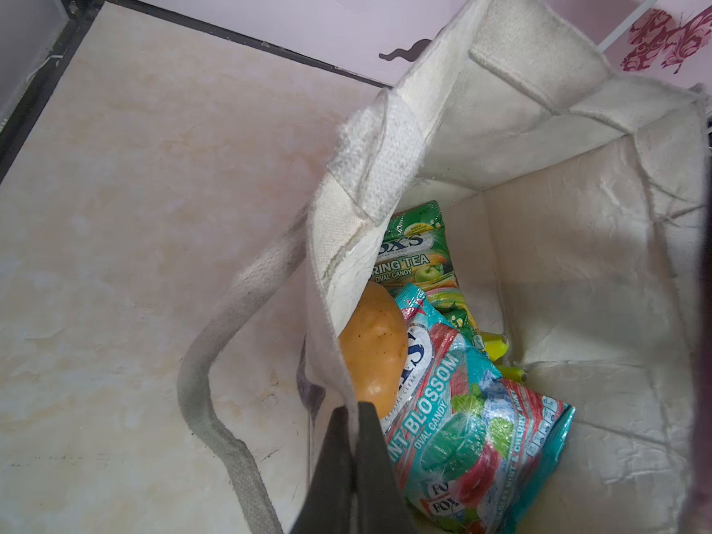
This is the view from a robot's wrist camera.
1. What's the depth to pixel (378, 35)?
48.8 cm
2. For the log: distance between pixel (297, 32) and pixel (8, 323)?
50.9 cm
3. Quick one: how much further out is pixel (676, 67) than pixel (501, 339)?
29.0 cm
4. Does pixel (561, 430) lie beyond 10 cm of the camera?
Yes
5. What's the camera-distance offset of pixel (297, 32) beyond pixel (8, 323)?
22.1 cm
